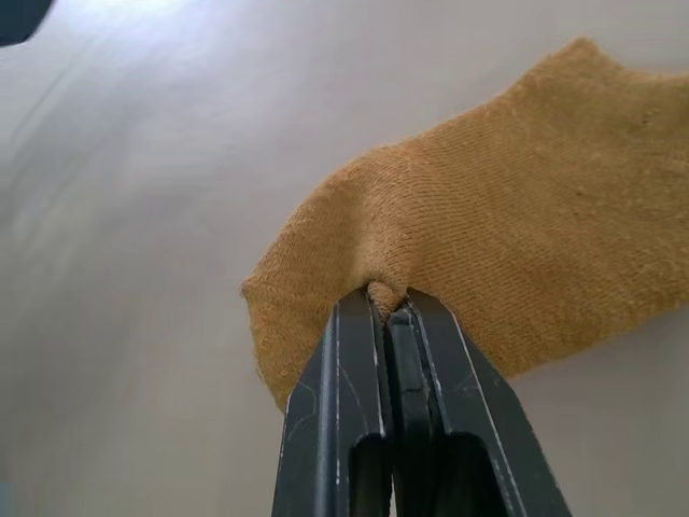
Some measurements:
### Given point (628, 159) and point (93, 59), return the one closer to the camera.
(A) point (93, 59)
(B) point (628, 159)
(B) point (628, 159)

### Checking: how far is point (365, 373) from point (628, 159)?
(A) 5.5 centimetres
(B) 9.8 centimetres
(B) 9.8 centimetres

### I want the depth gap: how far behind point (365, 373) is point (507, 239)?
(A) 4.3 centimetres
(B) 8.4 centimetres
(A) 4.3 centimetres

### Which object, point (248, 35) or point (289, 227), has more distance to the camera?
(A) point (248, 35)
(B) point (289, 227)
(A) point (248, 35)

### Distance of point (581, 176) from the lens?
(A) 51.4 centimetres
(B) 5.4 centimetres
(C) 11.5 centimetres
(D) 24.3 centimetres
(C) 11.5 centimetres

### Measure the straight-line distance from point (581, 176) to point (93, 59).
(A) 75.5 centimetres
(B) 38.6 centimetres
(B) 38.6 centimetres

### Measure point (248, 35) to point (289, 227), straight line.
(A) 59.7 centimetres
(B) 103.9 centimetres
(C) 19.7 centimetres
(D) 34.2 centimetres
(C) 19.7 centimetres

